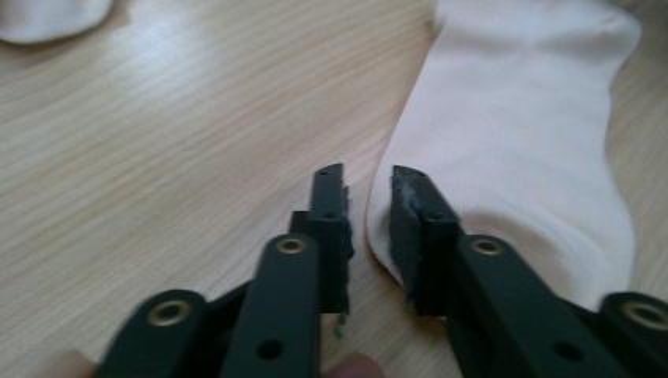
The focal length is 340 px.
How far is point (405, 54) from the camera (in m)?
0.158
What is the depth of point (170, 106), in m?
0.131
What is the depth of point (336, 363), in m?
0.093
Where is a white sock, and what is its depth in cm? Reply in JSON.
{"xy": [500, 131], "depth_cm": 13.5}
